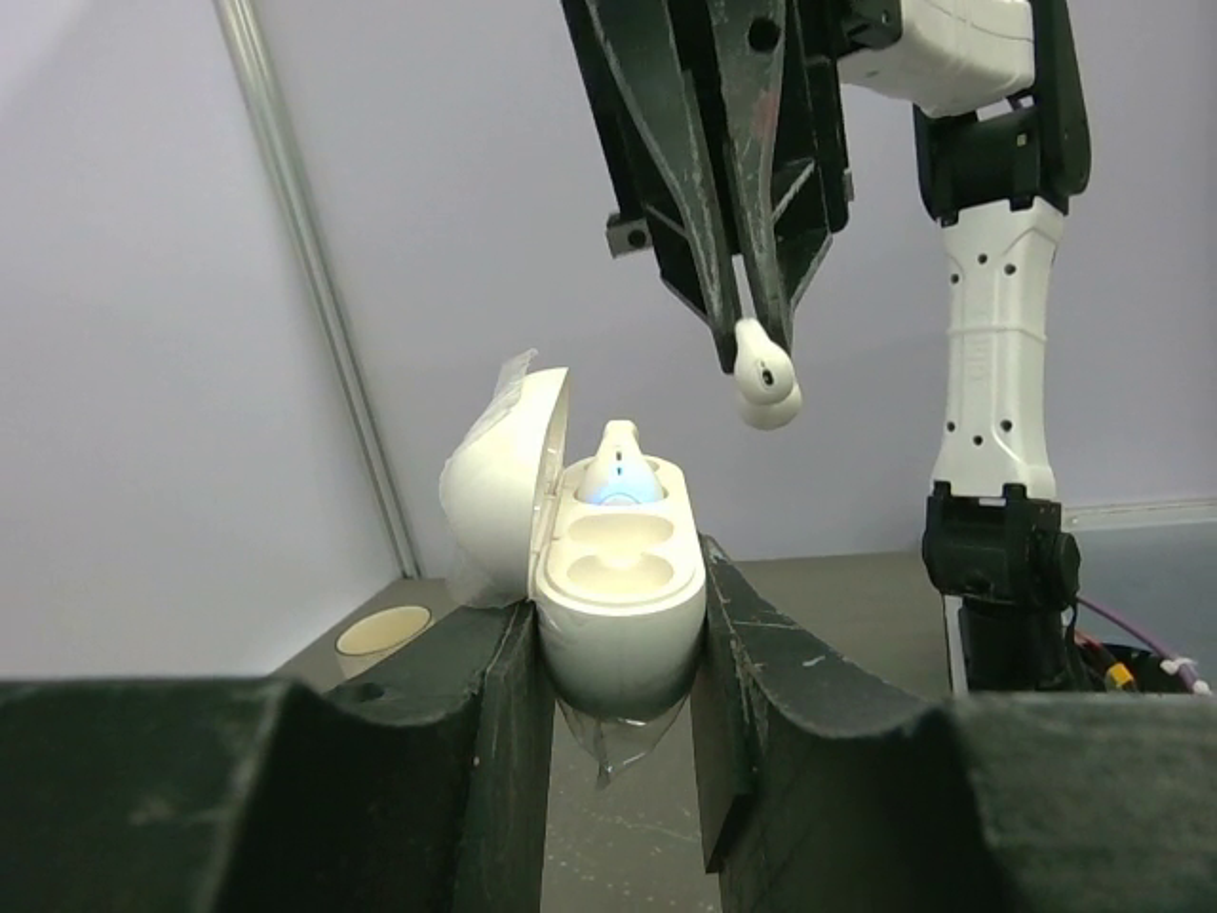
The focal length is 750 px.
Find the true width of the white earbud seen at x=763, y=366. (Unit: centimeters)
1.2 centimetres
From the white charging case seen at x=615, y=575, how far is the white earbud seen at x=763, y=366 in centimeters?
7.6 centimetres
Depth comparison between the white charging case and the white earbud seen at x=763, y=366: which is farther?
the white earbud
